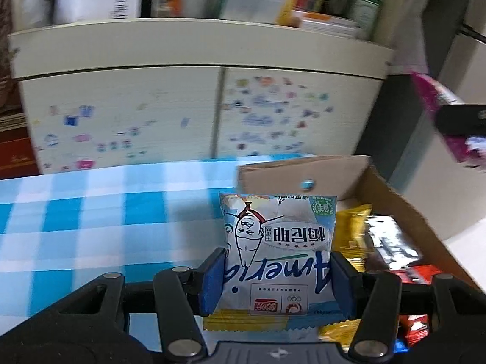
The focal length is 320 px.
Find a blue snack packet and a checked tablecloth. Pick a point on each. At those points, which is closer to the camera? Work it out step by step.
Blue snack packet: pixel (278, 251), depth ≈ 13.9 cm
Checked tablecloth: pixel (76, 227), depth ≈ 30.8 cm
Comparison: 13.9 < 30.8
Closer to the camera: blue snack packet
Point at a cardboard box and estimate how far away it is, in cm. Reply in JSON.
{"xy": [398, 202], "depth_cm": 37.5}
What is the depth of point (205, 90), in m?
0.38
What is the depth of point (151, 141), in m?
0.40
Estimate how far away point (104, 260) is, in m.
0.29
